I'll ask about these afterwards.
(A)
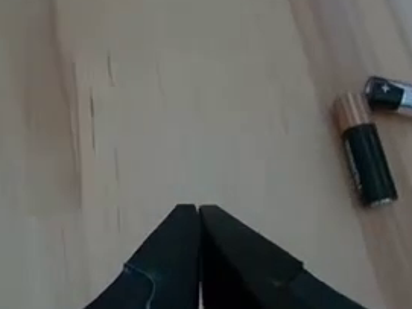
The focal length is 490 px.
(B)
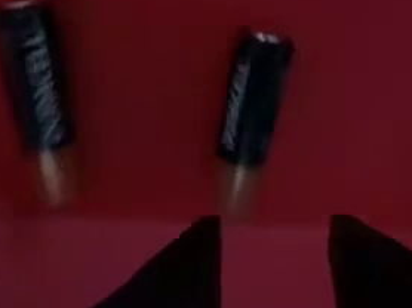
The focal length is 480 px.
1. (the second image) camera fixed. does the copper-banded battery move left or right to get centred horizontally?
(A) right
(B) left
(A)
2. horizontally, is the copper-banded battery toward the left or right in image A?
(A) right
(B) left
(A)
